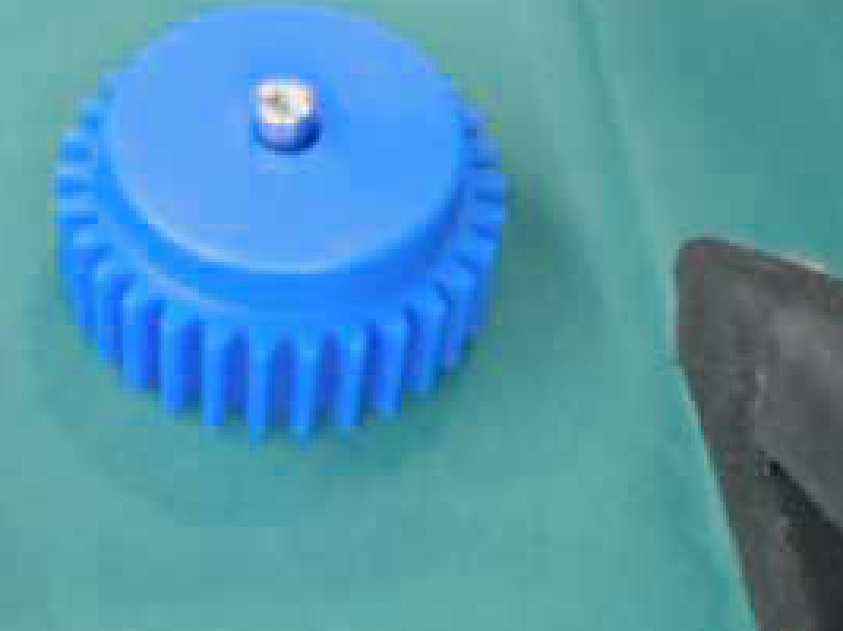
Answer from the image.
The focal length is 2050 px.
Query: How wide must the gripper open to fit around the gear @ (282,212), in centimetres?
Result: Looks like 9.0 centimetres.
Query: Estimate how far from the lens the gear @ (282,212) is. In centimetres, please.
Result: The depth is 39.6 centimetres.
